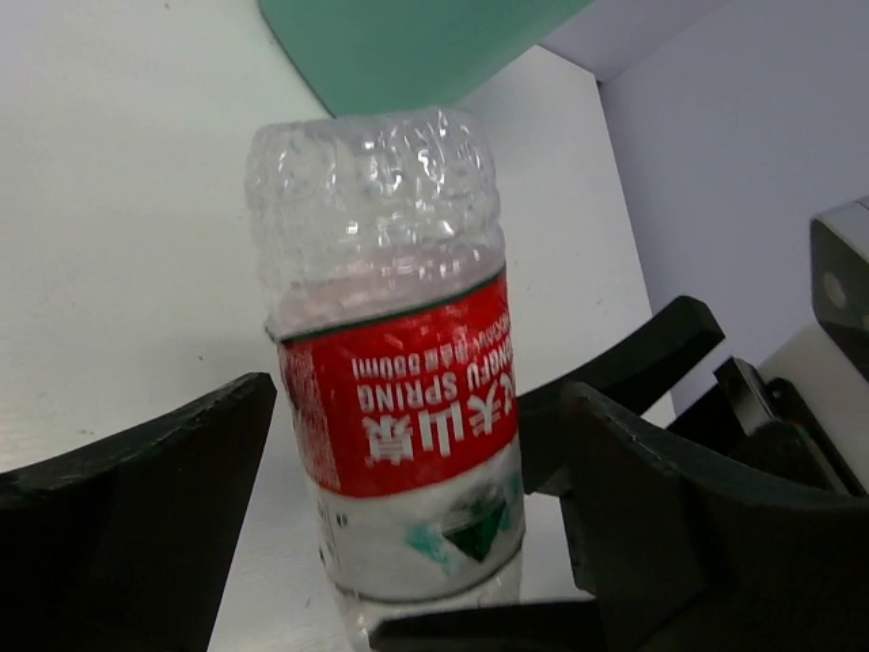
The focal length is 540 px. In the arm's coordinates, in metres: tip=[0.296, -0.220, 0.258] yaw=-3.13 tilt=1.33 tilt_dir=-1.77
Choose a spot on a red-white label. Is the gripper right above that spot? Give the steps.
Red-white label: at (402, 400)
Where the gripper would land: (412, 390)
Error right in the image ≈ -0.013 m
Error up in the image ≈ -0.007 m
Image right, in the arm's axes = (cos(yaw), sin(yaw)) = (cos(-3.13), sin(-3.13)) = (-1.000, -0.012)
Image up, in the arm's axes = (-sin(yaw), cos(yaw)) = (0.012, -1.000)
Move = error right × image right + error up × image up = -0.013 × (-1.000, -0.012) + (-0.007) × (0.012, -1.000) = (0.013, 0.007) m
New position = tip + move = (0.296, -0.220) + (0.013, 0.007) = (0.309, -0.213) m
Distance to move = √(0.013² + 0.007²) = 0.015 m
Lined up (within 0.02 m)? 0.015 < 0.02, so yes
